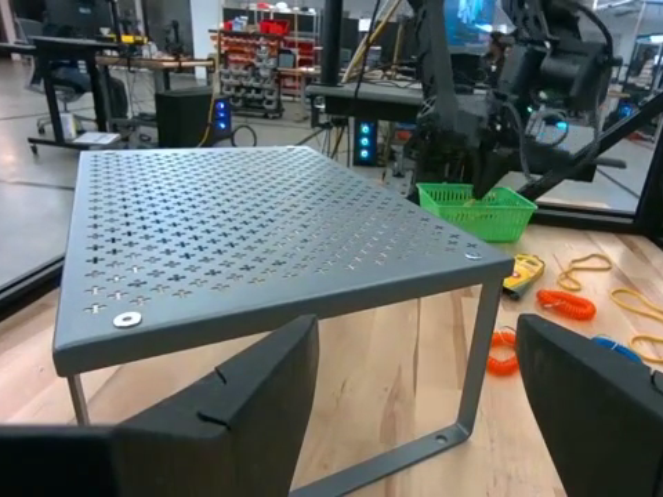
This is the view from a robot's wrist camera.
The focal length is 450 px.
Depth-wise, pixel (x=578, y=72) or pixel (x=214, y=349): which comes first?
Pixel (x=214, y=349)
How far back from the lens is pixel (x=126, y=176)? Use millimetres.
335 millimeters
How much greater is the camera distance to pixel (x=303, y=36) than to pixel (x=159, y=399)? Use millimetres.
4079 millimeters
